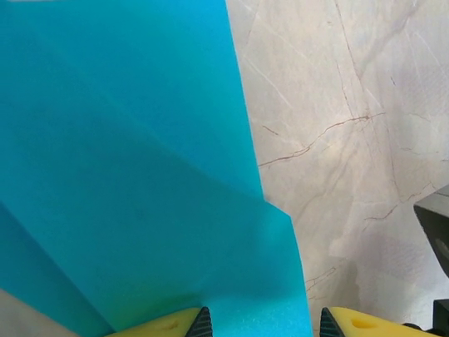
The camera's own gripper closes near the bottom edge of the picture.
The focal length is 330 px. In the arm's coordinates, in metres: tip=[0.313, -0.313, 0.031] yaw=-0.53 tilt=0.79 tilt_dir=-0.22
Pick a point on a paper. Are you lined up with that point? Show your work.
Paper: pixel (150, 166)
Where the gripper would land if lowered vertically: (241, 310)
Offset right in the picture ≈ -0.025 m
Offset up in the picture ≈ 0.046 m
Picture right, in the arm's axes = (cos(yaw), sin(yaw)) = (cos(-0.53), sin(-0.53)) = (0.863, -0.506)
Picture up, in the arm's axes = (-sin(yaw), cos(yaw)) = (0.506, 0.863)
Move = offset right × picture right + offset up × picture up = -0.025 × (0.863, -0.506) + 0.046 × (0.506, 0.863) = (0.002, 0.052) m
Target = tip + move = (0.313, -0.313) + (0.002, 0.052) = (0.315, -0.261) m
Length of the move = √(0.002² + 0.052²) = 0.052 m
Lined up (within 0.02 m)? 0.052 ≥ 0.02, so no
